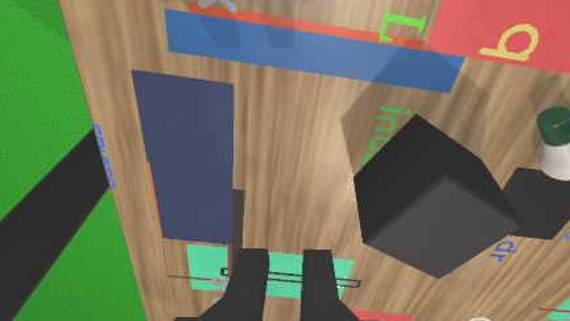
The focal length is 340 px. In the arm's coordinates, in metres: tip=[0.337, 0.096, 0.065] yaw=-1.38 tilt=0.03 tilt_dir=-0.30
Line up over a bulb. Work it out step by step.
Bulb: pixel (562, 145)
Going straight down, the gripper lands at: (294, 145)
Offset right in the picture ≈ 0.129 m
Offset up in the picture ≈ 0.014 m
Picture right, in the arm's axes = (cos(yaw), sin(yaw)) = (cos(-1.38), sin(-1.38)) = (0.190, -0.982)
Picture up, in the arm's axes = (-sin(yaw), cos(yaw)) = (0.982, 0.190)
Move = offset right × picture right + offset up × picture up = 0.129 × (0.190, -0.982) + 0.014 × (0.982, 0.190) = (0.038, -0.124) m
New position = tip + move = (0.337, 0.096) + (0.038, -0.124) = (0.375, -0.028) m
Distance to move = √(0.038² + (-0.124)²) = 0.130 m
Lined up before moving (within 0.02 m)? 0.130 ≥ 0.02, so no
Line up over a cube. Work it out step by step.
Cube: pixel (430, 201)
Going straight down, the gripper lands at: (294, 145)
Offset right in the picture ≈ 0.058 m
Offset up in the picture ≈ 0.007 m (measured in the arm's xy plane; from this camera angle, the point appears below the landing spot)
Picture right, in the arm's axes = (cos(yaw), sin(yaw)) = (cos(-1.38), sin(-1.38)) = (0.190, -0.982)
Picture up, in the arm's axes = (-sin(yaw), cos(yaw)) = (0.982, 0.190)
Move = offset right × picture right + offset up × picture up = 0.058 × (0.190, -0.982) + 0.007 × (0.982, 0.190) = (0.018, -0.056) m
New position = tip + move = (0.337, 0.096) + (0.018, -0.056) = (0.355, 0.040) m
Distance to move = √(0.018² + (-0.056)²) = 0.059 m
Lined up before moving (within 0.02 m)? 0.059 ≥ 0.02, so no
